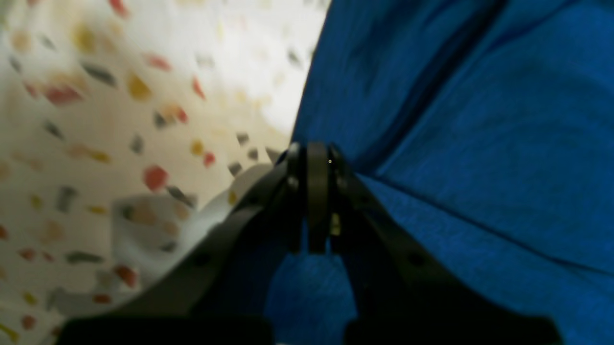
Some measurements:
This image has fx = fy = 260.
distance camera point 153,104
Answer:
15.3 cm
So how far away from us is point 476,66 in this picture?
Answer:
15.9 cm
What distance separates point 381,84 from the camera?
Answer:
15.9 cm
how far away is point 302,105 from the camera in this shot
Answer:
15.9 cm
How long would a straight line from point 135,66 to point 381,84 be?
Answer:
14.6 cm
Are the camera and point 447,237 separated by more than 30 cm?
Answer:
no
